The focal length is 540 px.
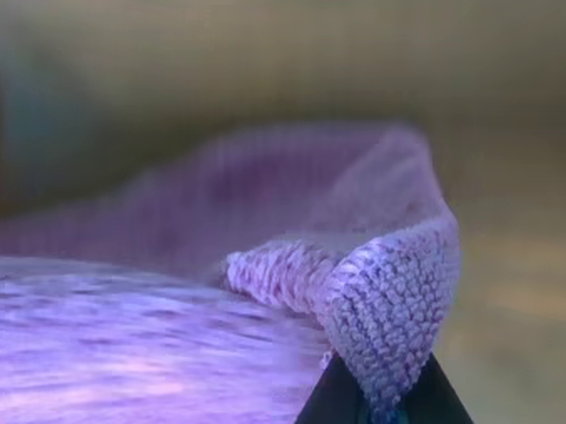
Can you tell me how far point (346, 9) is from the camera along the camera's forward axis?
30.8 cm

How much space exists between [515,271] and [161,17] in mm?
261

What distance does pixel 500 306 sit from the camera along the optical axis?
24.7 cm

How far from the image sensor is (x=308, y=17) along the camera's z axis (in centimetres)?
31.6

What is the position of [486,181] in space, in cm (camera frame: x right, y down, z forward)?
(10.3, -1.5, 26.1)

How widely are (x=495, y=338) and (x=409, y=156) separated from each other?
0.099 metres

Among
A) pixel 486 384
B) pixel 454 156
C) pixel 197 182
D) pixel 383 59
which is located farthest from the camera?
pixel 197 182

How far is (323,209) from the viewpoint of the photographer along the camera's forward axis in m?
0.290

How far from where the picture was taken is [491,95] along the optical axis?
0.268 metres

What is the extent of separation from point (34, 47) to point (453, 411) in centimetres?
38.4

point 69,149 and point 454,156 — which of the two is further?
point 69,149

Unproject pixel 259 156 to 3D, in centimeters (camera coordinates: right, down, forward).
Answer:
(-1.2, -3.1, 30.6)

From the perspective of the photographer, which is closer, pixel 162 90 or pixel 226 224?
pixel 226 224

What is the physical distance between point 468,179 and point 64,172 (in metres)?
0.237

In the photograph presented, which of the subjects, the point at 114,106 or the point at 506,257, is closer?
the point at 506,257

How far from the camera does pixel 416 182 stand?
272 millimetres

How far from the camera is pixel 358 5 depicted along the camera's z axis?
30.6cm

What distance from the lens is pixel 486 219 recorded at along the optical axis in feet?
0.843

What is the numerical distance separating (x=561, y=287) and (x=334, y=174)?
127 millimetres

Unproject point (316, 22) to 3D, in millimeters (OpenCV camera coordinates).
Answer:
(20, -111, 313)

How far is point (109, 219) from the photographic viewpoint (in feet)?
1.082

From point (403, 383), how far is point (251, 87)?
26.4cm

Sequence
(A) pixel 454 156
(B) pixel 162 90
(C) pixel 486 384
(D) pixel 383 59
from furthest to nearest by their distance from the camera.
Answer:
1. (B) pixel 162 90
2. (D) pixel 383 59
3. (A) pixel 454 156
4. (C) pixel 486 384
